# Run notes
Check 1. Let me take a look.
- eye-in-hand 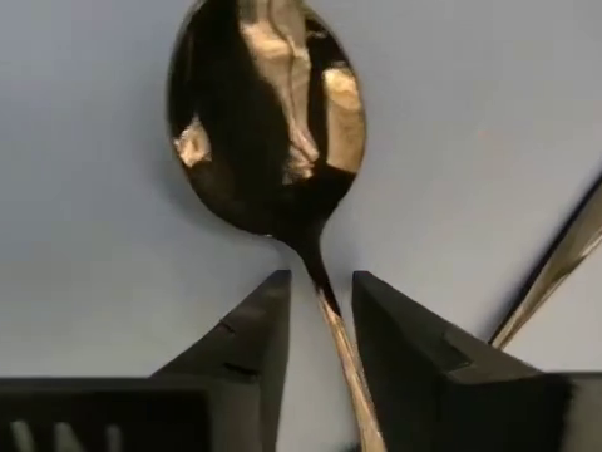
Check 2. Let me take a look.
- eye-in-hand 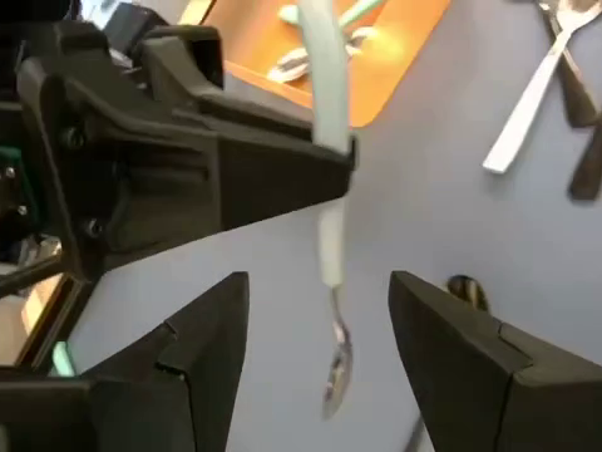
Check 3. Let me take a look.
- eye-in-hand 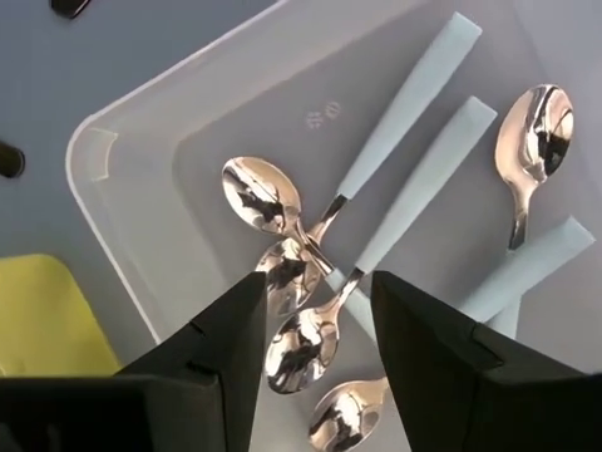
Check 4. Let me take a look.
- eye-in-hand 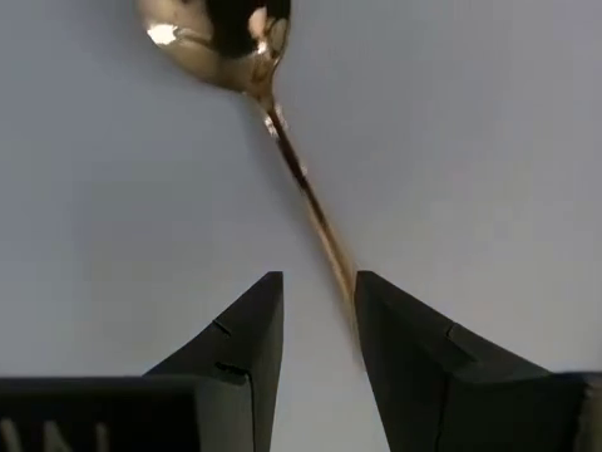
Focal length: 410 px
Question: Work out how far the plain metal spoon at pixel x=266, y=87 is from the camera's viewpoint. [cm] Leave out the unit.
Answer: 12.1

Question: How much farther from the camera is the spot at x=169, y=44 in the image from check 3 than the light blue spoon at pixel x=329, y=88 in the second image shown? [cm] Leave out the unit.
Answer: 8.9

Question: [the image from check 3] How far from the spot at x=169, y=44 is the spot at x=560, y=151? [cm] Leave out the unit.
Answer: 17.9

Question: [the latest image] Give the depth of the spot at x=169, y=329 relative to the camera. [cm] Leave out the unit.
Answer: 14.3

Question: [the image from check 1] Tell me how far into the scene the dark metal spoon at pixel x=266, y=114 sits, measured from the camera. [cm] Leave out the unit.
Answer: 7.9

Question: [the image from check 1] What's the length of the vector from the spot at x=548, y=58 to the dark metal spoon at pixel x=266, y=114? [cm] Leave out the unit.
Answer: 6.7

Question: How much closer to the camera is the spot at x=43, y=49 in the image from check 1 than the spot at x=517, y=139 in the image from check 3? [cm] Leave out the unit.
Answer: 10.1

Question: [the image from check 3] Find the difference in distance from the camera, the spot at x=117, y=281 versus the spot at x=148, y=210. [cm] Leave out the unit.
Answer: 3.6

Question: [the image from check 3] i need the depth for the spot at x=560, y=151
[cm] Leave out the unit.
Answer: 17.1

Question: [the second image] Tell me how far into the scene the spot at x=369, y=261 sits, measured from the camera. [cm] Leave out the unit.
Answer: 32.3

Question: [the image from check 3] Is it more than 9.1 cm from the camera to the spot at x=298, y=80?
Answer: Yep.

